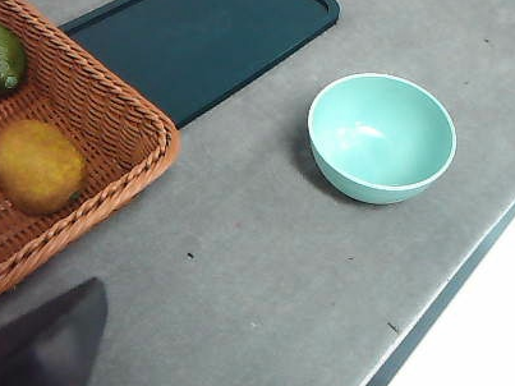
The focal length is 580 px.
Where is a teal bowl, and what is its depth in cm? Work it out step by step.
Position in the image: (381, 134)
Edge pixels: (312, 150), (452, 124)
Size in the image = √((452 - 312)² + (150 - 124)²) = 142 px
Actual size ≈ 11.6 cm
Depth = focal length · actual size / size in the image = 580 · 11.6 / 142 = 47.4 cm
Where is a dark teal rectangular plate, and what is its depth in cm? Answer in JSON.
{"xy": [199, 32], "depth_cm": 57.2}
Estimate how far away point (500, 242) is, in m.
0.478
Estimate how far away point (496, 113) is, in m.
0.564
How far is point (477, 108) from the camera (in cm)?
56.5
